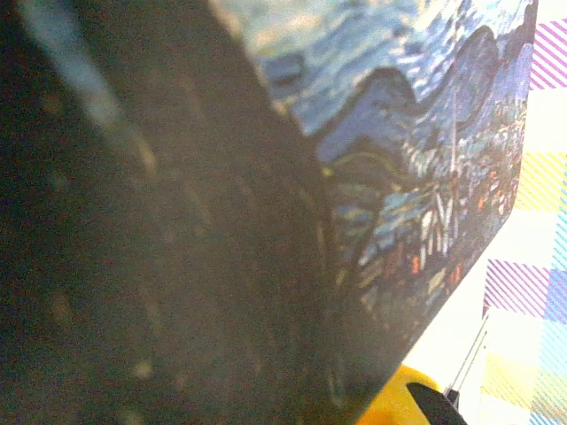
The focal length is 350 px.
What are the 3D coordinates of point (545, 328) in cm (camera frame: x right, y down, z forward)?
(42.6, 18.4, 55.0)

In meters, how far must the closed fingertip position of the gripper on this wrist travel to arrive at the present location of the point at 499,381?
0.702

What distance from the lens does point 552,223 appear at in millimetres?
515

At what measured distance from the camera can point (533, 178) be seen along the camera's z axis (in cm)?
51.8

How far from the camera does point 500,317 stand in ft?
1.928

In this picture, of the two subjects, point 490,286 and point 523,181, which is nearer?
point 523,181

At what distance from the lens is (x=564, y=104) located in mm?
479

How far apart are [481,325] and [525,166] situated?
26.1 centimetres

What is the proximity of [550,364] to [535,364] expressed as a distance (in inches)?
0.81

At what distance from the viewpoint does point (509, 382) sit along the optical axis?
0.601m

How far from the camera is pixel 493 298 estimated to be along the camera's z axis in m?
0.590

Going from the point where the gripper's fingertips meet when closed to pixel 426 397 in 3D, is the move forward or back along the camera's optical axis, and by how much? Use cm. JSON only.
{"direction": "back", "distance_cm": 3.5}

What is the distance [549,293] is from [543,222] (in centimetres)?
11.4

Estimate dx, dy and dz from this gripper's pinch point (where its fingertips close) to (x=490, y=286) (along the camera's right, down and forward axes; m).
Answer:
(0.361, 0.089, 0.496)

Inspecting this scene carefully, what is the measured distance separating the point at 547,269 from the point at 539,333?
0.110 meters

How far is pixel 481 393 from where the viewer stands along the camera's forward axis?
2.088 ft

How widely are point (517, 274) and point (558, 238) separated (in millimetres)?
81

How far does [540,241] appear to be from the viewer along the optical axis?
528 millimetres

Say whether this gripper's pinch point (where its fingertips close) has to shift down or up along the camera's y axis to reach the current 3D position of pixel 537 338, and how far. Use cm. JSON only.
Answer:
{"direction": "down", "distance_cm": 16.9}

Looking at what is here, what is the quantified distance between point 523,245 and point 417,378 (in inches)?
23.61

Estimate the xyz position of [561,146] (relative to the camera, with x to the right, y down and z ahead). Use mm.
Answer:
(403, -96, 490)

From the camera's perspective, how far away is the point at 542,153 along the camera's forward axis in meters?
0.505

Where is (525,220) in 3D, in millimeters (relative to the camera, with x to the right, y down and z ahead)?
(385, 11, 536)

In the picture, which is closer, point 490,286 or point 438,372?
point 438,372

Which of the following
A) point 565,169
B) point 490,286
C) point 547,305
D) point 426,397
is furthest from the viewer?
point 490,286

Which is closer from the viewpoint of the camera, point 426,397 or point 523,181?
point 426,397

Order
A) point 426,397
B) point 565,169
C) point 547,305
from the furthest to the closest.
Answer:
1. point 547,305
2. point 565,169
3. point 426,397
